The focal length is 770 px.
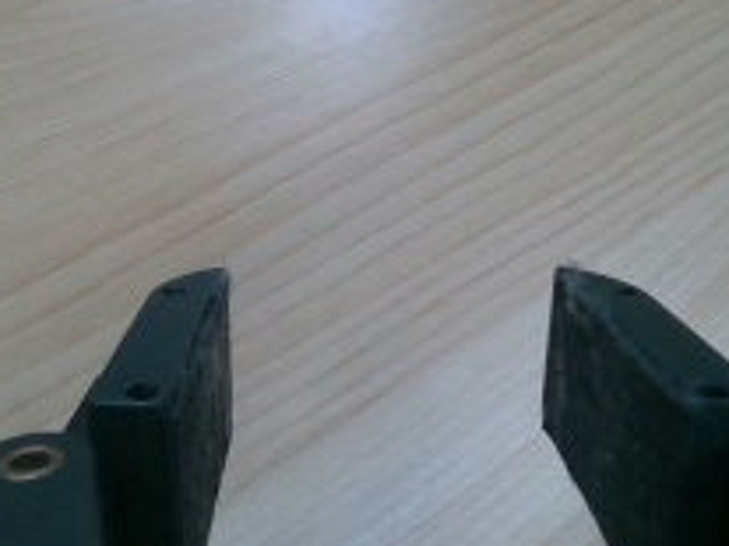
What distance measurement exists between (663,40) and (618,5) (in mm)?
20

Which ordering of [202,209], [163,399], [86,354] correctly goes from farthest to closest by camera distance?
1. [202,209]
2. [86,354]
3. [163,399]

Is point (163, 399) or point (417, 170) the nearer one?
point (163, 399)

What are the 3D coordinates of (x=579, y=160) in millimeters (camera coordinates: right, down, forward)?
(57, -30, 210)

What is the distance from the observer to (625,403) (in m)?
0.085

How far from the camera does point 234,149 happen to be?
0.209m

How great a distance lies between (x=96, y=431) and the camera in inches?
2.84

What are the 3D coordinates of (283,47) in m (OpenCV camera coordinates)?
(-0.025, -0.069, 0.236)

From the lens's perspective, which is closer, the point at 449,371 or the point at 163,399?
the point at 163,399

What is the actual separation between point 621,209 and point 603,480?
12.2 cm

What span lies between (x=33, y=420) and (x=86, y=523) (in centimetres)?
11.2

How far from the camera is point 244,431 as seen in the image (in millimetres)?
160

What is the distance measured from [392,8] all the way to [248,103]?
62 millimetres

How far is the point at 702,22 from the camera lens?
24.6cm

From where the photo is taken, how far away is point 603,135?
216 mm

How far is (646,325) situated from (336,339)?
95 mm

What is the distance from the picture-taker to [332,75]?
0.748 ft

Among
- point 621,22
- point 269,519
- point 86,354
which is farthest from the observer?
point 621,22

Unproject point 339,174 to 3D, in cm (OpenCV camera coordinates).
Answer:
(-0.7, -2.6, 20.5)

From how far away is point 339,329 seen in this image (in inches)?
6.92

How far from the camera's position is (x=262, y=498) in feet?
0.498

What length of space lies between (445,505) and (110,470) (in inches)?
3.68
